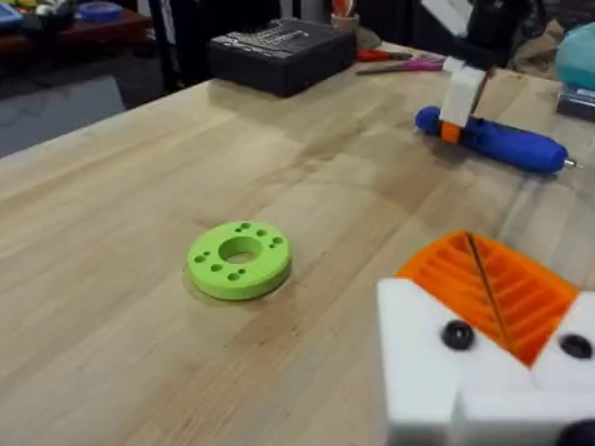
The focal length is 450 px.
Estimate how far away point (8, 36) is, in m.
1.173
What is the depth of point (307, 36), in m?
0.794
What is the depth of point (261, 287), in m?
0.381
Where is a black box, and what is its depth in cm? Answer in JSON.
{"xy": [278, 60], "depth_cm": 70.1}
